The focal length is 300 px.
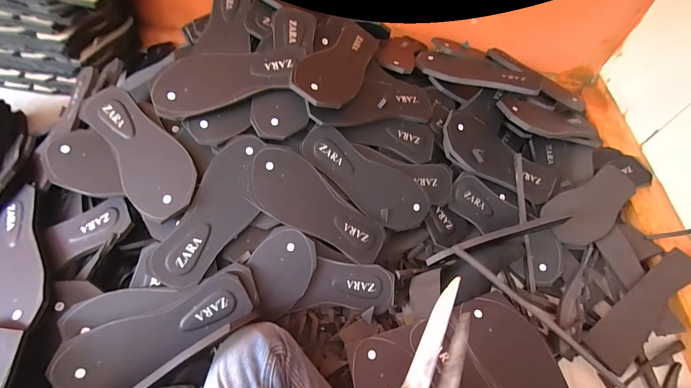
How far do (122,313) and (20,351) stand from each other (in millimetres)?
101

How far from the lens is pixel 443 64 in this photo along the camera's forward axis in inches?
25.79

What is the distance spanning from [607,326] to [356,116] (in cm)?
54.5

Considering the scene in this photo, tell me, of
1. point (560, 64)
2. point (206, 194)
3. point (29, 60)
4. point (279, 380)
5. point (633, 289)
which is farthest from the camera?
point (560, 64)

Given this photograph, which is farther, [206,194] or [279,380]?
[206,194]

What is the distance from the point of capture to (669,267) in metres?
0.542

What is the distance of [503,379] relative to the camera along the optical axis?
16.14 inches

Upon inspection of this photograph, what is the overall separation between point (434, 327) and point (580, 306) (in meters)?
0.350

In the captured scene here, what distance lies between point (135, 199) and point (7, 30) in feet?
2.048

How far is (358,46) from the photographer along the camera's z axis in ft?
1.894

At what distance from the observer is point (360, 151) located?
53.3 centimetres

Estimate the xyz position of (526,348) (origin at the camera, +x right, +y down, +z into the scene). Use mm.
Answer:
(252, 216, 425)

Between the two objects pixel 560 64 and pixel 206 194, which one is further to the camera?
pixel 560 64

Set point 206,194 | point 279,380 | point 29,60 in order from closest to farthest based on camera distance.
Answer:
point 279,380 → point 206,194 → point 29,60

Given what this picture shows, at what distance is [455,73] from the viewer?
63.6 centimetres

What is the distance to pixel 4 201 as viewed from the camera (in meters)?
0.489

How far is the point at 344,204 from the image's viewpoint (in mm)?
498

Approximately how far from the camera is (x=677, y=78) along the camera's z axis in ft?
2.120

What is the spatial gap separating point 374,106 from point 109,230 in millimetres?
469

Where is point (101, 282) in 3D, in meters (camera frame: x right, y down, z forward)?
(-0.392, 0.142, 0.489)

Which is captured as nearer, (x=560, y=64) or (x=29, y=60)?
(x=29, y=60)

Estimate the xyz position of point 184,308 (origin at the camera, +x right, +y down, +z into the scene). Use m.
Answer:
(-0.231, 0.164, 0.435)

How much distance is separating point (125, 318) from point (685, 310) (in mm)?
919
